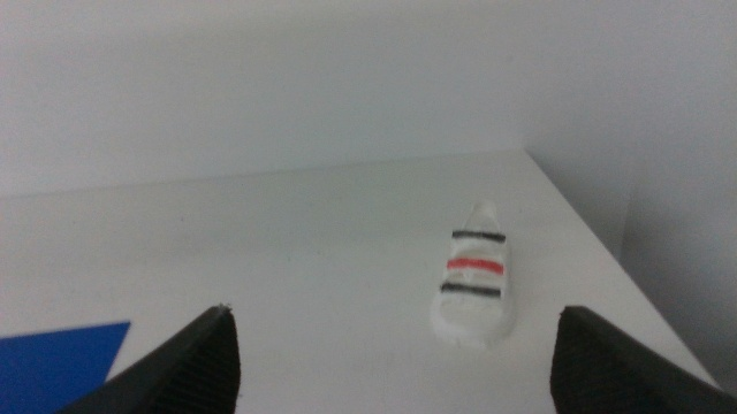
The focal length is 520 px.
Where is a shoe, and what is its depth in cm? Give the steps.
Pixel: (472, 282)
Opposite edges: (445, 267), (510, 283)
Size in pixels = √((510 - 445)² + (283 - 267)²) = 67 px
Physical size ≈ 4.7 cm
Depth = focal length × physical size / size in pixels = 520 × 4.7 / 67 = 36.5 cm
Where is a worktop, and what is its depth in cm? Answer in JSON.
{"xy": [288, 253], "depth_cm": 47.7}
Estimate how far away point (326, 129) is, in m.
0.626
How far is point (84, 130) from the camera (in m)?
0.614
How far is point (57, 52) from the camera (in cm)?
56.9
